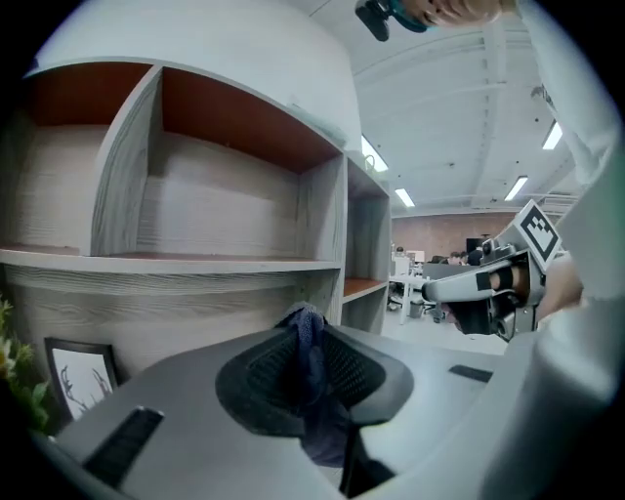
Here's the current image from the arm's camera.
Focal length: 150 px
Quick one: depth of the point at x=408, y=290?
7.6 ft
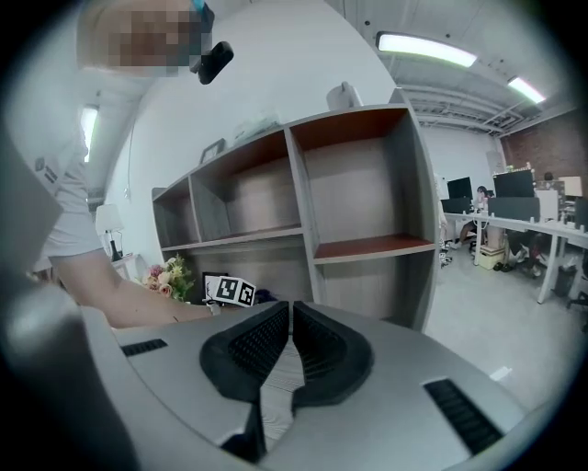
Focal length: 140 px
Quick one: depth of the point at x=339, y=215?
1.2 ft
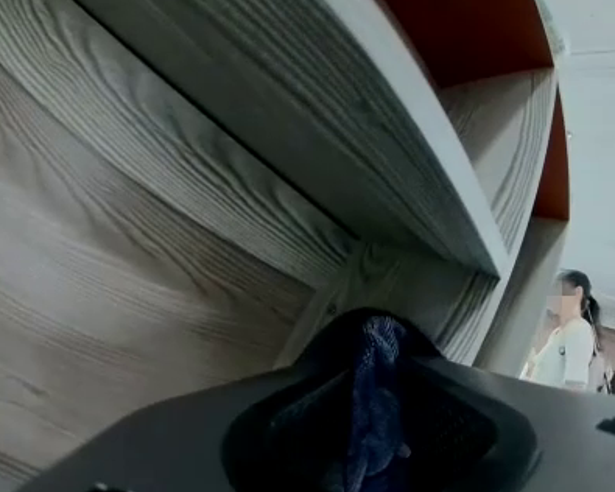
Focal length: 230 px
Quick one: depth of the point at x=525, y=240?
0.9 ft
